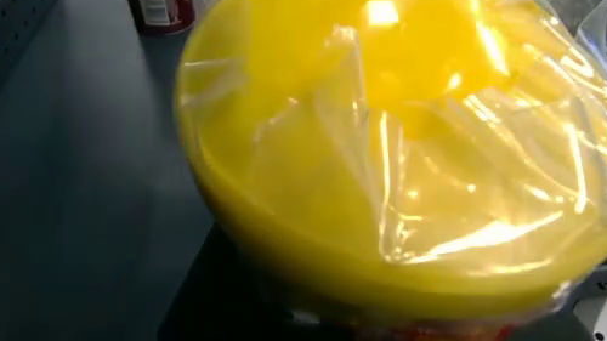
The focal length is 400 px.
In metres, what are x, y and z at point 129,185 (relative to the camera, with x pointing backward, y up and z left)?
(-0.310, -0.011, 0.133)

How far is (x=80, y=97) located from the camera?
0.37 metres

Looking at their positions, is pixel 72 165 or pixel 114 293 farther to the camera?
pixel 72 165

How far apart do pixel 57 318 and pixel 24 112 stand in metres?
0.21

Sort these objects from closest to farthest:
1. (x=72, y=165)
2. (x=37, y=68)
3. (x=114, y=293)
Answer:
1. (x=114, y=293)
2. (x=72, y=165)
3. (x=37, y=68)

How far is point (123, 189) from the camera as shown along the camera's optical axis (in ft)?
1.01

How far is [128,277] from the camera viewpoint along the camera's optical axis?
262 mm

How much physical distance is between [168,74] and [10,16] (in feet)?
0.56

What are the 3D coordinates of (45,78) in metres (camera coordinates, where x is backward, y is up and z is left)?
(-0.393, 0.090, 0.251)

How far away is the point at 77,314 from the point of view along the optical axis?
0.25 m

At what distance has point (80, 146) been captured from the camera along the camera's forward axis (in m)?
0.34

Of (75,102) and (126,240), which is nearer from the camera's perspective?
(126,240)

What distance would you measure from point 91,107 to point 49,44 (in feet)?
0.42

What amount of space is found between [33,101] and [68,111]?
0.04 meters

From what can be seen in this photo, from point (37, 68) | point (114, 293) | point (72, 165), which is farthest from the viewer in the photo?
point (37, 68)

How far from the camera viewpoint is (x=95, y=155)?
0.33 meters

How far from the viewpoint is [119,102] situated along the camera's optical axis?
1.214 feet

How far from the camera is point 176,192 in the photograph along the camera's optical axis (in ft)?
1.00

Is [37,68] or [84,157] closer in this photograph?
[84,157]

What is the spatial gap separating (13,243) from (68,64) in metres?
0.21

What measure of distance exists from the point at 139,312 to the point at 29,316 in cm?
6.4

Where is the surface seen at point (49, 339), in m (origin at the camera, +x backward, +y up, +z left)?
(-0.238, -0.097, 0.146)

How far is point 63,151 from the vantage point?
0.33m
